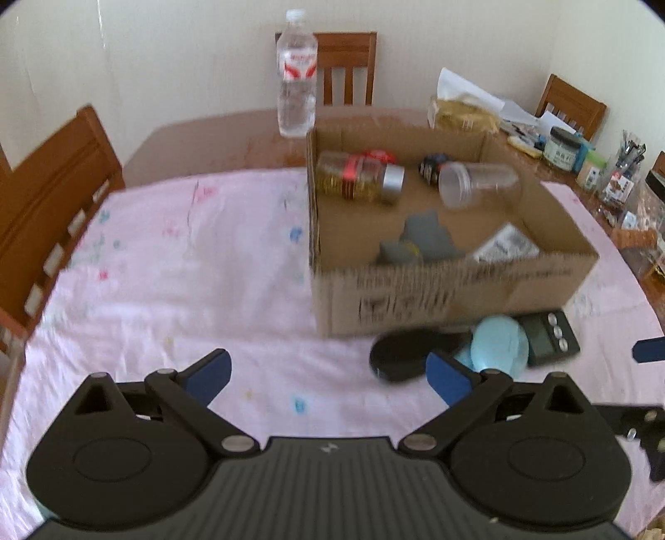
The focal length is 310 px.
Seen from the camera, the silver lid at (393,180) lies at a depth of 29.7 cm.
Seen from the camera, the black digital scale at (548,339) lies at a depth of 22.4 cm.
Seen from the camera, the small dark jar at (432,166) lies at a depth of 34.3 cm.
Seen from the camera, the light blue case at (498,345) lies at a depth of 20.7 cm.
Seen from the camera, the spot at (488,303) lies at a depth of 21.8 cm.
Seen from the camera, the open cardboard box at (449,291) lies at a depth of 19.9 cm.
